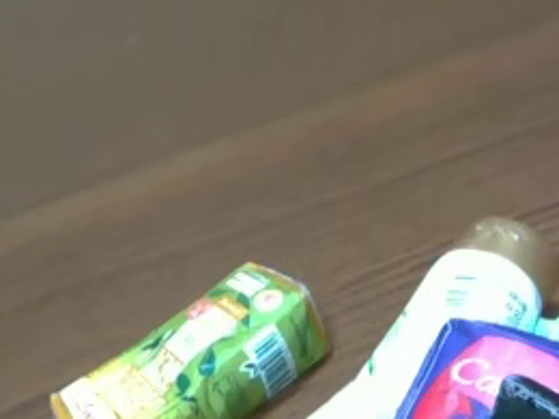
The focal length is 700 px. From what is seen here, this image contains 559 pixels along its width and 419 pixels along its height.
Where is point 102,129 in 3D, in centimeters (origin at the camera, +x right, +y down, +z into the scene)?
(-16.1, -7.2, 61.6)

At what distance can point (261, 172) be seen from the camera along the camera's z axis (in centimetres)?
56.1

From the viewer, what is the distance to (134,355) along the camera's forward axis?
0.361 meters

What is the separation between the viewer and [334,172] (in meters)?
0.529

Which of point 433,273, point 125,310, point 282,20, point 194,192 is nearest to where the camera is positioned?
point 433,273

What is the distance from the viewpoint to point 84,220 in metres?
0.575

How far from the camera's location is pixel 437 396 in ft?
0.733

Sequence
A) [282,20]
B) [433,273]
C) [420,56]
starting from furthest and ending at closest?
[420,56], [282,20], [433,273]

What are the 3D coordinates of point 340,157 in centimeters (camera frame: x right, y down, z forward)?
(4.4, -4.0, 54.6)

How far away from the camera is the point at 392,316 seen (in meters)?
0.385

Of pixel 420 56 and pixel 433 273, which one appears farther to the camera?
pixel 420 56

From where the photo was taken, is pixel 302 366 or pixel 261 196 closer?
pixel 302 366

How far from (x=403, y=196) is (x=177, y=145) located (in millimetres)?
242

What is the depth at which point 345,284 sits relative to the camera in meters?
0.416

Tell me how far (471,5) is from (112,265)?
396 mm

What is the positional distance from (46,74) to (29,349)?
257 mm

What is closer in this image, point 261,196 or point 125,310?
point 125,310

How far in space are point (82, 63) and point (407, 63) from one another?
294 mm

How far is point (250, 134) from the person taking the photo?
628mm

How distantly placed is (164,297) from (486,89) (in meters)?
0.303

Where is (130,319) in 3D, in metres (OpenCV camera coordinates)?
(-0.095, 0.070, 0.439)

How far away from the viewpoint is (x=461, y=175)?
0.482 meters

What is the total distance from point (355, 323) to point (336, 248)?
70 millimetres
